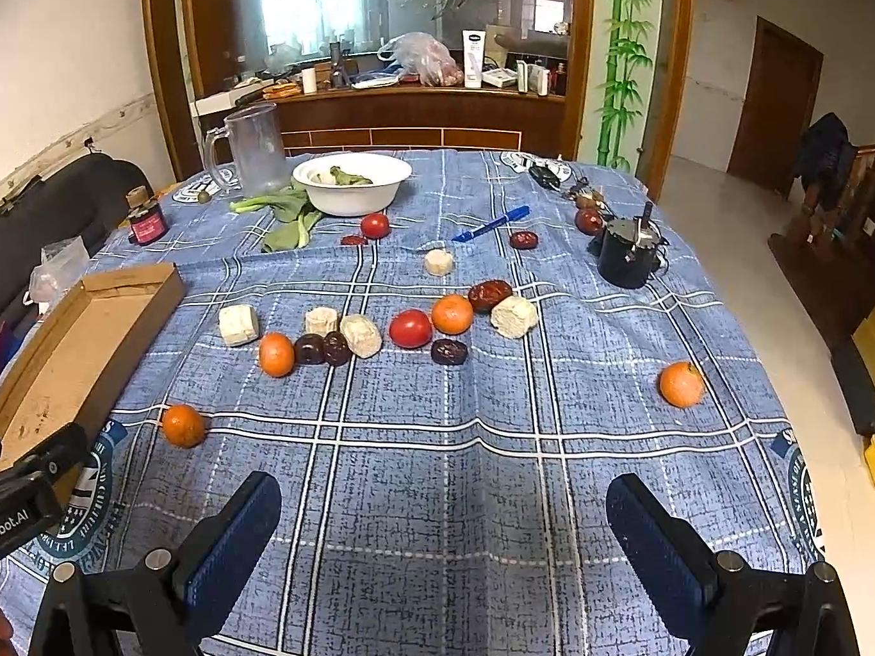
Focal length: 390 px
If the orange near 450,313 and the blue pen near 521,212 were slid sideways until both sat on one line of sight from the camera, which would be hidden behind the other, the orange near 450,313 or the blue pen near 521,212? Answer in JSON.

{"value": "the blue pen"}

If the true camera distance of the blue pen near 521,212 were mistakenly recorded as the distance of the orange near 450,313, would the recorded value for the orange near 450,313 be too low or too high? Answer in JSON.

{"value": "too high"}

